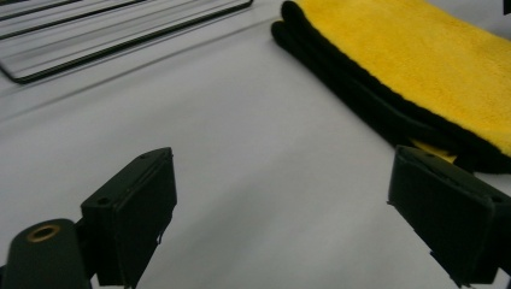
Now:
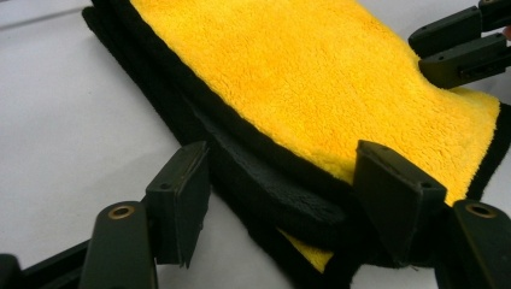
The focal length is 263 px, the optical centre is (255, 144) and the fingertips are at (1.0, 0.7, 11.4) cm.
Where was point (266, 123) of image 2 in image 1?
[398, 86]
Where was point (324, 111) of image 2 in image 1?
[433, 79]
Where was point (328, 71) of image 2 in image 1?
[429, 56]
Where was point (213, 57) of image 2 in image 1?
[356, 48]
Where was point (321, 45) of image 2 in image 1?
[420, 40]
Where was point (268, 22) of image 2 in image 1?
[382, 26]
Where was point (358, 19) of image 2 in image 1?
[441, 21]
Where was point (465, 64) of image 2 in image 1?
out of view
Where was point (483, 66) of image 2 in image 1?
out of view
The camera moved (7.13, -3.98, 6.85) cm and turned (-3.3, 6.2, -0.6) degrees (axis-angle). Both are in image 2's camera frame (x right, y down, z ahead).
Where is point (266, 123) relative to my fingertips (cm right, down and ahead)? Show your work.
Same point in image 1: (398, 86)
Lens distortion: small
Without the rotation = (398, 86) rotated by (3.3, -6.2, 0.6) degrees = (365, 75)
Parallax in x = 365 - 266 = 99 px
Pixels from centre = 365 - 255 = 110 px
Depth = (focal length * move right - pixels from centre * move ahead) / parallax = (263 * 7.13 - 110 * 6.85) / 99 = (1875.19 - 753.5) / 99 = 1121.69 / 99 = 11.3 cm
Right of the camera = (x - centre x) * depth / focal length = (266 - 255) * 11.3 / 263 = 0.5 cm
Down from the camera = (y - centre y) * depth / focal length = (123 - 144) * 11.3 / 263 = -0.9 cm
From the fingertips = (right, down, depth) - fingertips = (0.5, -0.9, 11.3) - (1.0, 0.7, 11.4) = (-0.5, -1.6, -0.1) cm
Between the fingers? maybe
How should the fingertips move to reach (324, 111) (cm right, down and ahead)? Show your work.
Same point in image 1: (433, 79)
Lens distortion: small
Without the rotation = (433, 79) rotated by (3.3, -6.2, 0.6) degrees = (397, 69)
Parallax in x = 397 - 324 = 73 px
Pixels from centre = 397 - 255 = 142 px
Depth = (focal length * move right - pixels from centre * move ahead) / parallax = (263 * 7.13 - 142 * 6.85) / 73 = (1875.19 - 972.7) / 73 = 902.49 / 73 = 12.4 cm
Right of the camera = (x - centre x) * depth / focal length = (324 - 255) * 12.4 / 263 = 3.3 cm
Down from the camera = (y - centre y) * depth / focal length = (111 - 144) * 12.4 / 263 = -1.6 cm
From the fingertips = (right, down, depth) - fingertips = (3.3, -1.6, 12.4) - (1.0, 0.7, 11.4) = (2.3, -2.3, 1.0) cm
Between the fingers? no
